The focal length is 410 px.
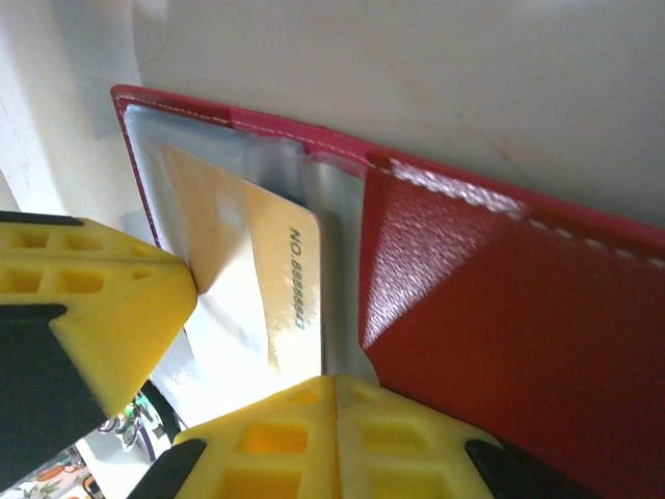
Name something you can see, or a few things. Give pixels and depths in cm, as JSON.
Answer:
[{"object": "dark red card holder", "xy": [499, 312], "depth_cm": 5.8}, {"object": "tan-orange credit card", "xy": [275, 260], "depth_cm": 8.5}]

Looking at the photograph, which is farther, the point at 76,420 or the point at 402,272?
the point at 76,420

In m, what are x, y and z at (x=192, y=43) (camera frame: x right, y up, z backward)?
(-0.032, 0.048, -0.094)

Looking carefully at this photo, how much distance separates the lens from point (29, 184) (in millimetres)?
386

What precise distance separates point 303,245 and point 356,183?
0.016 metres

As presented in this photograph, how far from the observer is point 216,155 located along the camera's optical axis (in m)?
0.084

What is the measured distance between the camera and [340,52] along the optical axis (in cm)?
6.6

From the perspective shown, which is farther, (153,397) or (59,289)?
(153,397)

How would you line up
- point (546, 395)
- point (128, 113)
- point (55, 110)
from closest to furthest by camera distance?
point (546, 395) < point (128, 113) < point (55, 110)

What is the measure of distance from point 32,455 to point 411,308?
98mm

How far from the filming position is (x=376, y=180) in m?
0.063

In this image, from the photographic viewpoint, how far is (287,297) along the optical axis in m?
0.088

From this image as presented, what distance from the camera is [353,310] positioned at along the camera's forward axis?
81 millimetres

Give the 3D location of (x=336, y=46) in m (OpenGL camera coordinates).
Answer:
(0.001, 0.033, -0.066)

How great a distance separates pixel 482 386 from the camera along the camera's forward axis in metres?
0.065

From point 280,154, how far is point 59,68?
0.514ft

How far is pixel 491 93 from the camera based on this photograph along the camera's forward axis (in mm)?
52
